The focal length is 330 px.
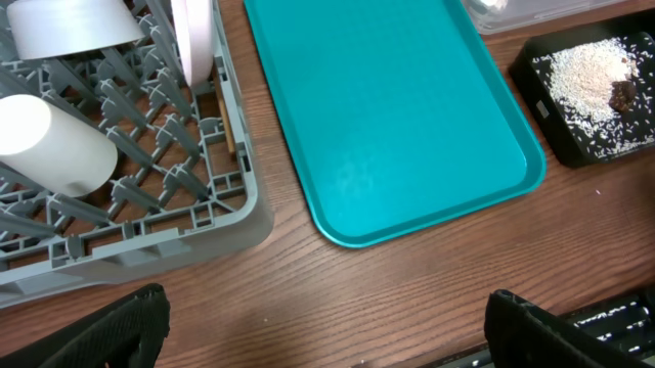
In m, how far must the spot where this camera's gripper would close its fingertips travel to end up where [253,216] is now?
0.201

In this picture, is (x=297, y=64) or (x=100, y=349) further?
(x=297, y=64)

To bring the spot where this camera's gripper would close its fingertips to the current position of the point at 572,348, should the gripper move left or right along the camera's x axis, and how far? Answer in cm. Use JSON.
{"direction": "right", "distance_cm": 4.8}

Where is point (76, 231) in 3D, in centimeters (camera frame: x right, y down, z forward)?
(-26.9, 5.0, 35.0)

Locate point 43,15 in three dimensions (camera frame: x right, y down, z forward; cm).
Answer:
(-25.3, -15.1, 29.3)

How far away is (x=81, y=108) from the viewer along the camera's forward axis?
1.261ft

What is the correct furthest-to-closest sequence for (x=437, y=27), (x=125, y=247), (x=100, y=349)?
(x=437, y=27) > (x=125, y=247) > (x=100, y=349)

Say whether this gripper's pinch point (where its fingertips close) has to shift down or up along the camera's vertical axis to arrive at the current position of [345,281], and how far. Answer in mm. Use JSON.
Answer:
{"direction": "down", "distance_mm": 71}

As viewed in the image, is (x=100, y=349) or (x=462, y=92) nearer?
(x=100, y=349)

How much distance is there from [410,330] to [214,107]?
1.127 ft

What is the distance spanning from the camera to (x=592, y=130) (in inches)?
17.51

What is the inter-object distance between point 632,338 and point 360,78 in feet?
1.407

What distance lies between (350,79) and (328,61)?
0.039 metres

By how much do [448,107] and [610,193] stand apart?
23.2cm

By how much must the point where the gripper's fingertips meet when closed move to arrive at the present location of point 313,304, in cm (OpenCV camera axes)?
(-1.5, 9.2, 25.7)

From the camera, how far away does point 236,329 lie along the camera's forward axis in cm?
33.8

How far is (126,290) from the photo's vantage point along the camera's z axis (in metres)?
0.342

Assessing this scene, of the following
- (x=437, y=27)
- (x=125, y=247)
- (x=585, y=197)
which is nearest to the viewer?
(x=125, y=247)

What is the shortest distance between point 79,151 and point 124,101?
71 millimetres

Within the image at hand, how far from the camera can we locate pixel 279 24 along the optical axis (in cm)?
45.6

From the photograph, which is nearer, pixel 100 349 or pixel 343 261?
pixel 100 349

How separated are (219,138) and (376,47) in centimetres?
24.6

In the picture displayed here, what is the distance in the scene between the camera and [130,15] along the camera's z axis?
351mm

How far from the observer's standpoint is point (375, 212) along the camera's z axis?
1.267 ft

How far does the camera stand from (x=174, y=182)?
0.361 m

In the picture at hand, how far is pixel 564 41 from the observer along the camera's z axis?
0.466 m

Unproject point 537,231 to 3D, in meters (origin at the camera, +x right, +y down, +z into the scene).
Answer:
(0.252, 0.056, 0.397)
